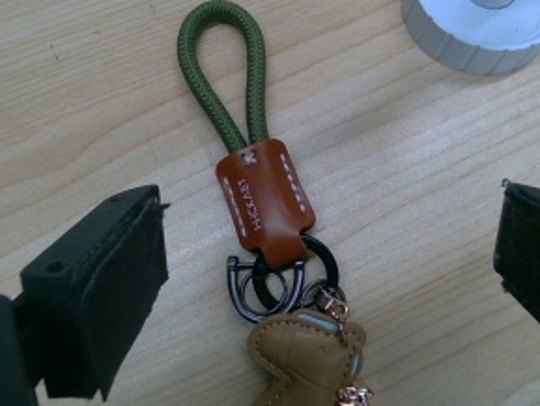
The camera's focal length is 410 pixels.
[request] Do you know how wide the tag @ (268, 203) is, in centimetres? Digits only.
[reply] 2.4
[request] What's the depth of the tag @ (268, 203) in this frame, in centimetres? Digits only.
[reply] 12.9
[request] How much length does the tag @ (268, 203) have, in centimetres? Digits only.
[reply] 4.0
